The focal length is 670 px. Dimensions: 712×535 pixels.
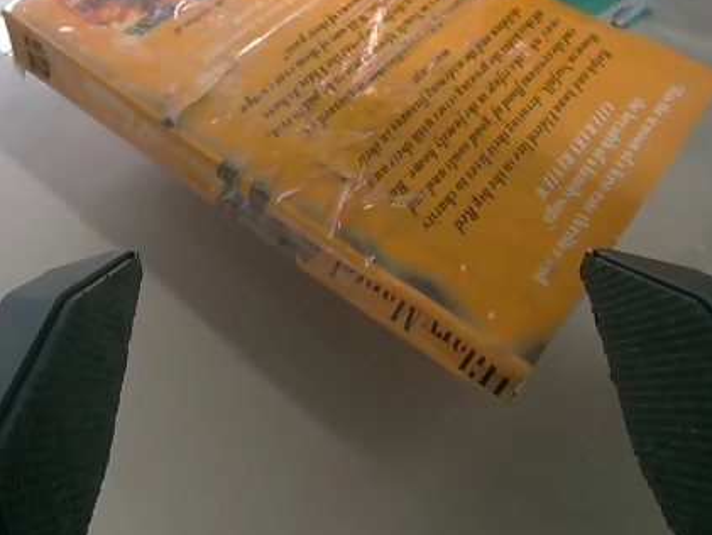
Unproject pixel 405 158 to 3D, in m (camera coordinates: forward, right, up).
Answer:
(0.208, 0.015, 0.034)

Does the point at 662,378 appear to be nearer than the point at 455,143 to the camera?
Yes

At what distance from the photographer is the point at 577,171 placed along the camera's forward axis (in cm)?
21.4

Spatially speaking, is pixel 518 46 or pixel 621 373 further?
pixel 518 46

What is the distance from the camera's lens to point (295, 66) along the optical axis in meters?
0.225

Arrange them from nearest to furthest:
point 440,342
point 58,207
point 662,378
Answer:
point 662,378
point 440,342
point 58,207

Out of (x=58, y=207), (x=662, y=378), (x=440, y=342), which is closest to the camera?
(x=662, y=378)

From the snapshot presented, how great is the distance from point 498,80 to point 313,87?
0.215 ft

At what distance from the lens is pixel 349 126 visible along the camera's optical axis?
21.3 cm

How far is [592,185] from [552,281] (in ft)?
0.140

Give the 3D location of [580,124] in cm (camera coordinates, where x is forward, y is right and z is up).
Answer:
(22.7, 7.5, 4.8)

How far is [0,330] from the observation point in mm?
69

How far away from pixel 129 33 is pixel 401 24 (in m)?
0.100

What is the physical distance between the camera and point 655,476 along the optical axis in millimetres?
89

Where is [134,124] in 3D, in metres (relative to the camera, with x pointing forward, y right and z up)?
(0.216, -0.074, 0.048)

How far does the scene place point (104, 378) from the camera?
82 millimetres

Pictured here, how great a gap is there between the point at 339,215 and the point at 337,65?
66 millimetres

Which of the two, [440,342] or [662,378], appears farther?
[440,342]

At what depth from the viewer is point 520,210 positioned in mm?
201

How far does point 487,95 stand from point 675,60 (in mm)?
78

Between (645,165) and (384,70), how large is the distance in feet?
0.296

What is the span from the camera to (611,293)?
0.331ft

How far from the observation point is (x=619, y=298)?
0.098 metres
